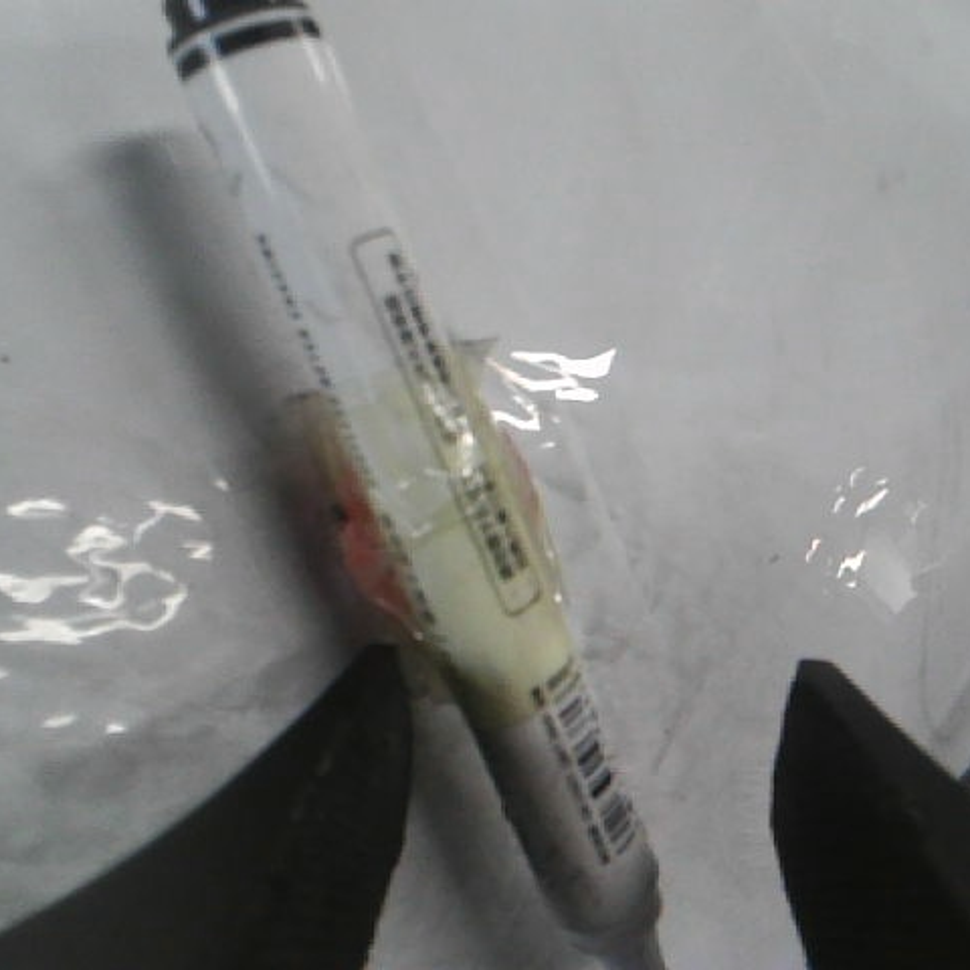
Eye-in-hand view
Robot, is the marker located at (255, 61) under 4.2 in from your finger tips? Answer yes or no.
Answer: yes
